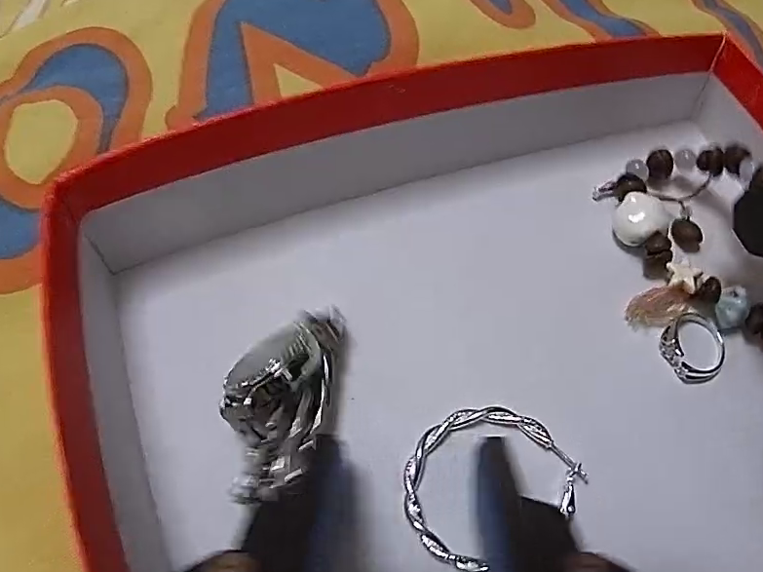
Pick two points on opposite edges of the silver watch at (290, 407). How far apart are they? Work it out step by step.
True span ≈ 2.4 cm
Opposite edges: (222, 394), (328, 415)
Span in pixels = √((328 - 222)² + (415 - 394)²) = 108 px
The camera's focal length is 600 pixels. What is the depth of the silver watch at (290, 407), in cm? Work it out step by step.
Distance = focal length · true span / span in pixels = 600 · 2.4 / 108 = 13.3 cm
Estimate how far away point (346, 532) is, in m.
0.122
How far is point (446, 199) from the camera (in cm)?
16.7
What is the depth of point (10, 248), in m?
0.147
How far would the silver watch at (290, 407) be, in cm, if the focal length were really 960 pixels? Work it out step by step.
Distance = focal length · true span / span in pixels = 960 · 2.4 / 108 = 21.3 cm
